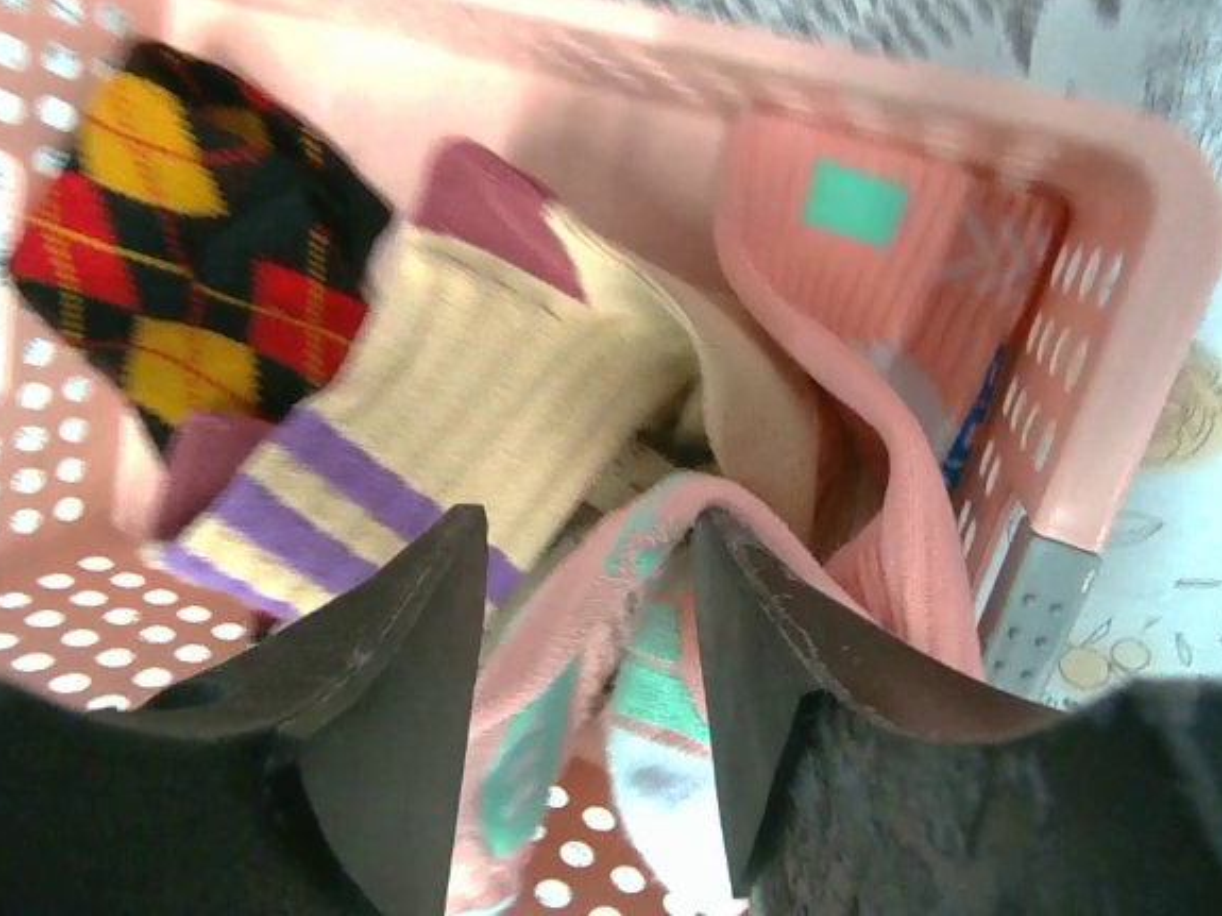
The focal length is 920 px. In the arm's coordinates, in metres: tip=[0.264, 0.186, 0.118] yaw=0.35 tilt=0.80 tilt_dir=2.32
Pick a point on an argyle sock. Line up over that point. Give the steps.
Argyle sock: at (205, 219)
Spot straight below the gripper: (667, 476)
Gap right in the picture ≈ -0.149 m
Gap up in the picture ≈ 0.056 m
Picture right, in the arm's axes = (cos(yaw), sin(yaw)) = (cos(0.35), sin(0.35)) = (0.939, 0.343)
Picture up, in the arm's axes = (-sin(yaw), cos(yaw)) = (-0.343, 0.939)
Move = gap right × picture right + gap up × picture up = -0.149 × (0.939, 0.343) + 0.056 × (-0.343, 0.939) = (-0.159, 0.001) m
New position = tip + move = (0.264, 0.186) + (-0.159, 0.001) = (0.105, 0.187) m
Distance to move = √((-0.159)² + 0.001²) = 0.159 m
Lined up already (within 0.02 m)? 0.159 ≥ 0.02, so no
